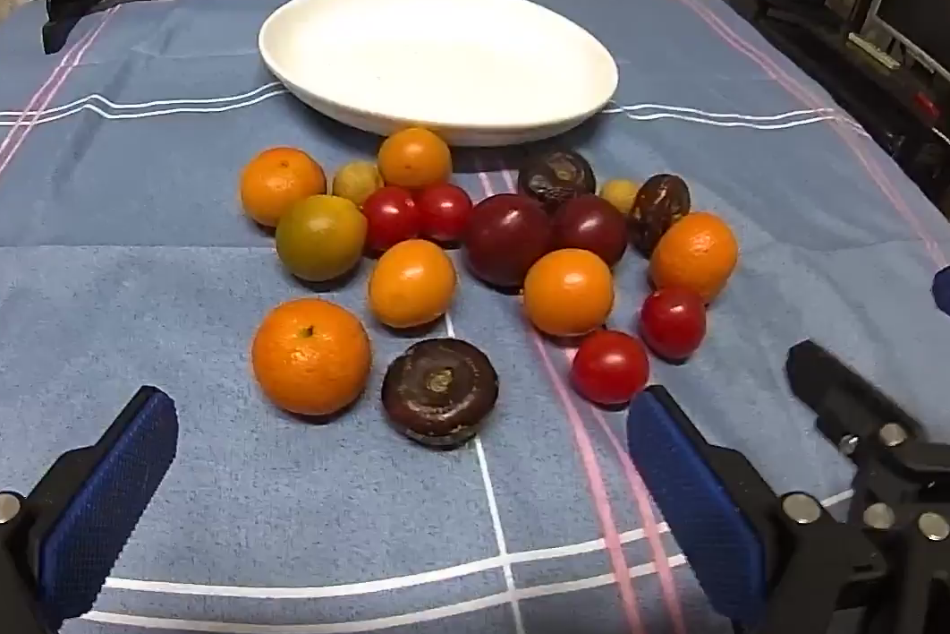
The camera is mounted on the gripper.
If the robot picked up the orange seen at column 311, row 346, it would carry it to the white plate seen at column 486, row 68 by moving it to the right in the frame.
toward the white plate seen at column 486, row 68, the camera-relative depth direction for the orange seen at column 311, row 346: farther
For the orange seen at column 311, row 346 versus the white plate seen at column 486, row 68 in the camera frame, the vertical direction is down.
